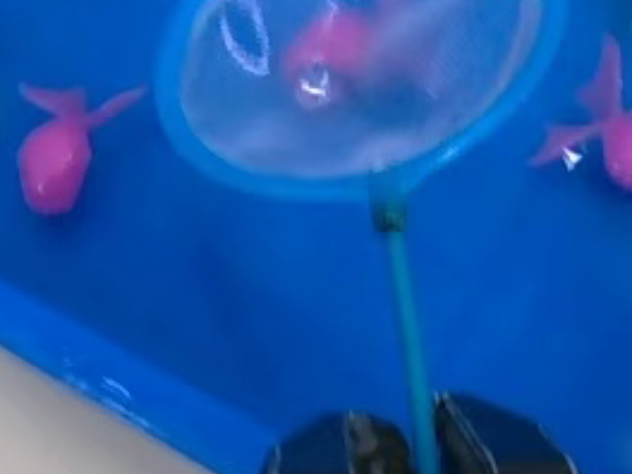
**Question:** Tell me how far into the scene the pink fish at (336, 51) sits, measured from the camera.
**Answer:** Roughly 7.4 in.

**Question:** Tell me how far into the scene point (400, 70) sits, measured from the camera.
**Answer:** Roughly 7.1 in.

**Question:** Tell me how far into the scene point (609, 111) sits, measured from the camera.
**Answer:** Roughly 8.4 in.

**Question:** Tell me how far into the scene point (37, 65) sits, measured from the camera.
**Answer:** Roughly 10.3 in.

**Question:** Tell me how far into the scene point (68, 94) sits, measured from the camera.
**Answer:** Roughly 9.9 in.

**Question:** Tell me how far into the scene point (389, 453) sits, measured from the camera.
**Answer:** Roughly 3.1 in.

